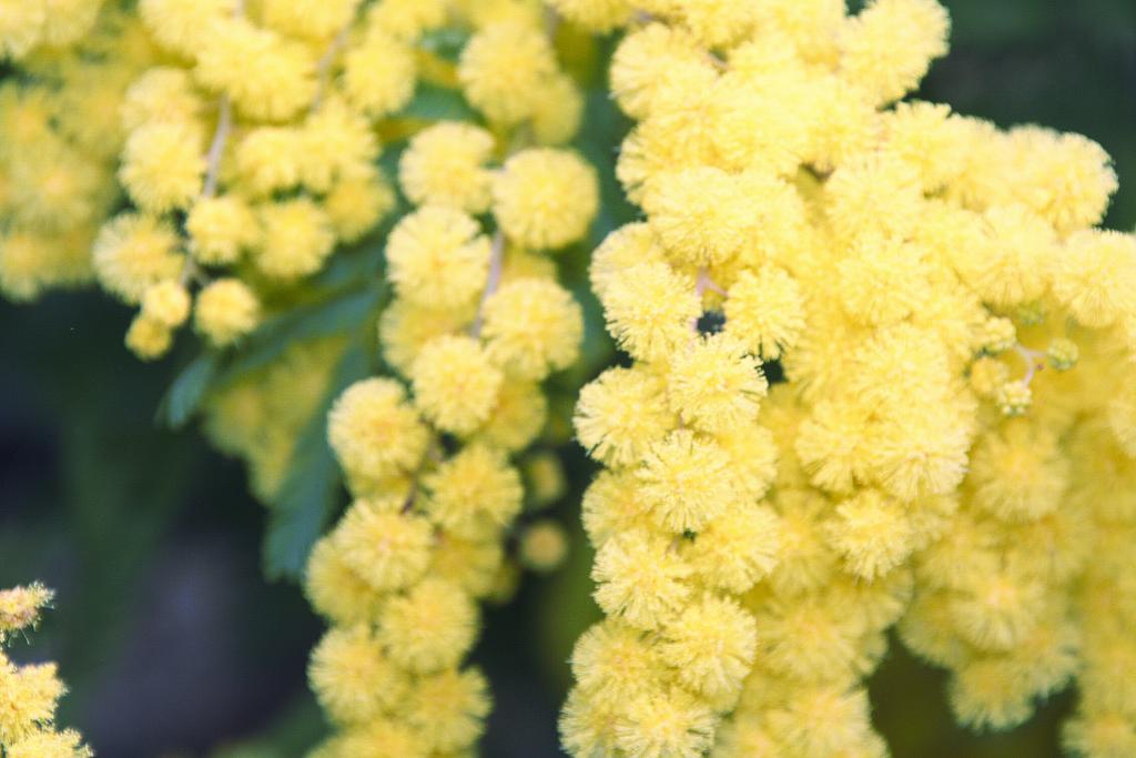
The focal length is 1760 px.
How much distance separates the camera from the fluffy yellow flower ball located at column 257, row 79?
[A] 3 in
[B] 5 in
B
